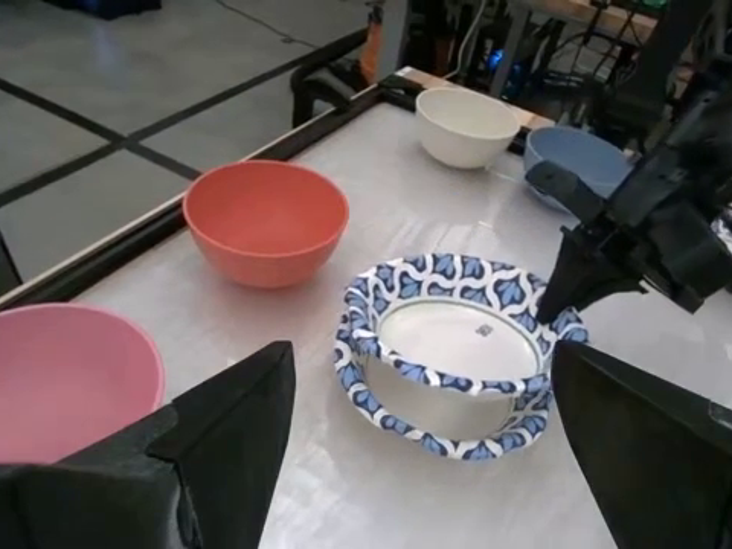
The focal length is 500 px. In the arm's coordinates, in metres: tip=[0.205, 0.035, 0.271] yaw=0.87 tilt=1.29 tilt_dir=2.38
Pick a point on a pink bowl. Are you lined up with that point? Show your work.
Pink bowl: at (43, 378)
Where the gripper would land if it went straight down: below the picture
Offset right in the picture ≈ -0.200 m
Offset up in the picture ≈ 0.152 m
Picture right, in the arm's axes = (cos(yaw), sin(yaw)) = (cos(0.87), sin(0.87)) = (0.645, 0.764)
Picture up, in the arm's axes = (-sin(yaw), cos(yaw)) = (-0.764, 0.645)
Move = offset right * picture right + offset up * picture up = -0.200 * (0.645, 0.764) + 0.152 * (-0.764, 0.645) = (-0.245, -0.055) m
Goal = tip + move = (0.205, 0.035) + (-0.245, -0.055) = (-0.040, -0.020) m
Distance to move = sqrt((-0.245)^2 + (-0.055)^2) = 0.251 m
Lined up (within 0.02 m)? 0.251 >= 0.02, so no
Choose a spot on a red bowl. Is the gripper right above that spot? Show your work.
Red bowl: at (267, 211)
Where the gripper would land if it went straight down: below the picture
Offset right in the picture ≈ -0.090 m
Offset up in the picture ≈ 0.383 m
Picture right, in the arm's axes = (cos(yaw), sin(yaw)) = (cos(0.87), sin(0.87)) = (0.645, 0.764)
Picture up, in the arm's axes = (-sin(yaw), cos(yaw)) = (-0.764, 0.645)
Move = offset right * picture right + offset up * picture up = -0.090 * (0.645, 0.764) + 0.383 * (-0.764, 0.645) = (-0.351, 0.178) m
Goal = tip + move = (0.205, 0.035) + (-0.351, 0.178) = (-0.146, 0.213) m
Distance to move = sqrt((-0.351)^2 + 0.178^2) = 0.394 m
Lined up (within 0.02 m)? 0.394 >= 0.02, so no
